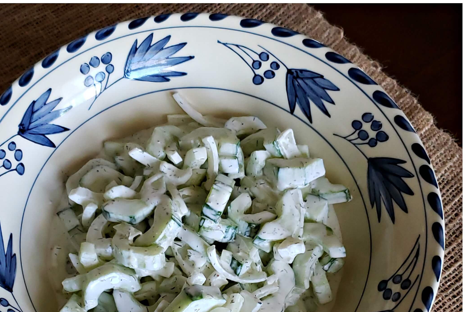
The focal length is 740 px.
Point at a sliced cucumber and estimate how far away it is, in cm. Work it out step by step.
Location: (293, 171)
Opposite edges: (265, 173), (325, 169)
Apparent size = sqrt((325 - 265)^2 + (173 - 169)^2) = 60 px
Physical size ≈ 2.9 cm
Distance = focal length * physical size / apparent size = 740 * 2.9 / 60 = 35.8 cm
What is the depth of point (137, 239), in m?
0.350
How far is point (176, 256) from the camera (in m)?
0.355
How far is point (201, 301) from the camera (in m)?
0.335
